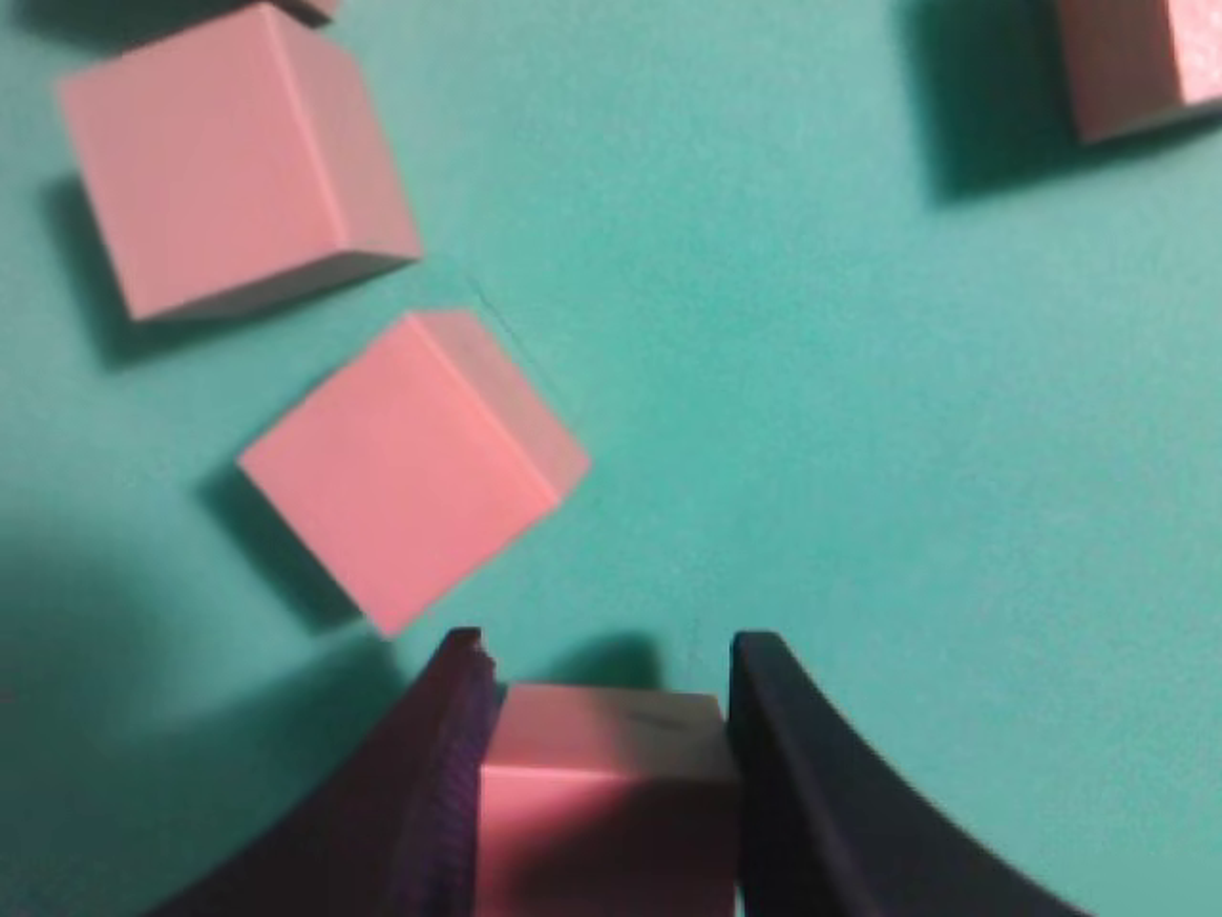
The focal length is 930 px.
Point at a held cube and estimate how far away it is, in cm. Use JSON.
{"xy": [608, 795], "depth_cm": 10.0}
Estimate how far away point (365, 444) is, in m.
0.12
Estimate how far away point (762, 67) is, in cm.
13.3
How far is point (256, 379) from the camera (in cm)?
14.6
